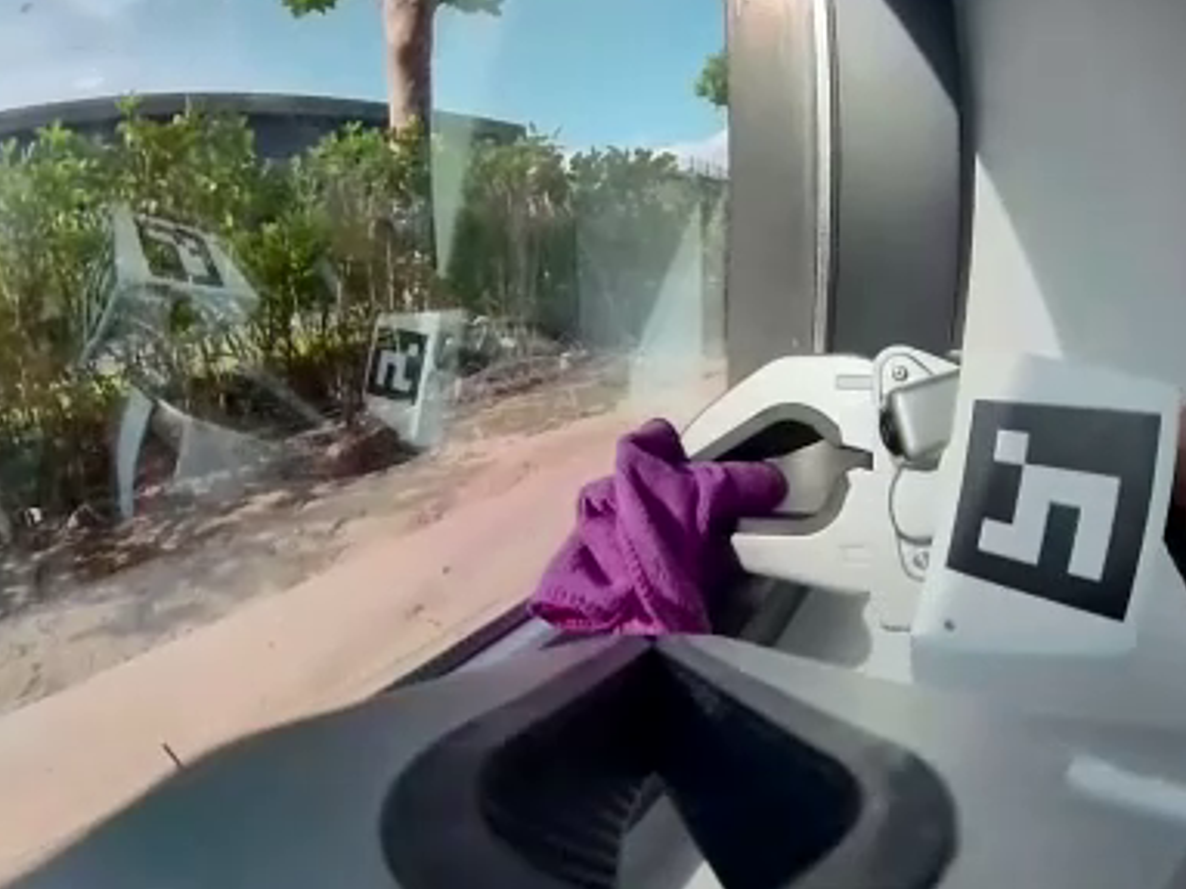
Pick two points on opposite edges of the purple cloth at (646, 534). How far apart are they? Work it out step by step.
Real size ≈ 8.0 cm
Opposite edges: (577, 497), (732, 582)
Size in pixels = √((732 − 577)² + (582 − 497)²) = 177 px
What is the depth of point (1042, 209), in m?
0.32
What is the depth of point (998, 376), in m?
0.12
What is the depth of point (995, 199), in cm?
34.4
